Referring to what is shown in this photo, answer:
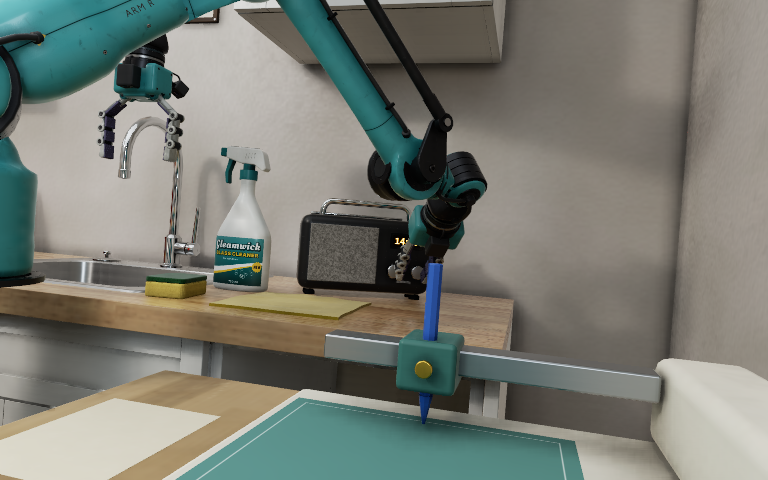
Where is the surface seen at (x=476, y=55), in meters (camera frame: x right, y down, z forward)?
(0.207, -0.412, 1.232)

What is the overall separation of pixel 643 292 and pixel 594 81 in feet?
1.555

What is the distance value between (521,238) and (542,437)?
0.915 metres

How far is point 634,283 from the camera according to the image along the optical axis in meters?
1.194

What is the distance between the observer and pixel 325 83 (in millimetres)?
1378

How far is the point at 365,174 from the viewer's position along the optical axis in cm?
134.9

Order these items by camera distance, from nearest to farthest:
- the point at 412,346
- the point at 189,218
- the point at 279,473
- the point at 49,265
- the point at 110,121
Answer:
the point at 279,473
the point at 412,346
the point at 110,121
the point at 49,265
the point at 189,218

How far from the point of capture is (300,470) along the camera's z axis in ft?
0.963

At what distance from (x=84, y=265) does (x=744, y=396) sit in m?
1.461

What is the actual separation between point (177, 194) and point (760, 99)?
1.223 meters

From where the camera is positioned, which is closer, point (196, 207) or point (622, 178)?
point (622, 178)

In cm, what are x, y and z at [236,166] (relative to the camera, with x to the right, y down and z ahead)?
(-38.4, -19.1, 143.7)

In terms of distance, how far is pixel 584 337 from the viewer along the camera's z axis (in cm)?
121.8

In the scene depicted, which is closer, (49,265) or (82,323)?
(82,323)

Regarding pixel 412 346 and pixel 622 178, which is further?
pixel 622 178

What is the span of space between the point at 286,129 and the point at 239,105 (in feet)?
0.492

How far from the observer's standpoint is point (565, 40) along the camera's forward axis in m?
1.235

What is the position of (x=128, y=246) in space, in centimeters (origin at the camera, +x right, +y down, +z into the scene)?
(-70.3, 1.8, 151.7)

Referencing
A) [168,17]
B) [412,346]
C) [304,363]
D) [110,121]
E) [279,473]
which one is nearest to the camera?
[279,473]

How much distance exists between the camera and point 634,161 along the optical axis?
1.197 meters

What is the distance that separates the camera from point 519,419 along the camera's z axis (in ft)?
4.105

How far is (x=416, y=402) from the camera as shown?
1.293 meters

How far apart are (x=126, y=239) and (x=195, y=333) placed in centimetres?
89.1
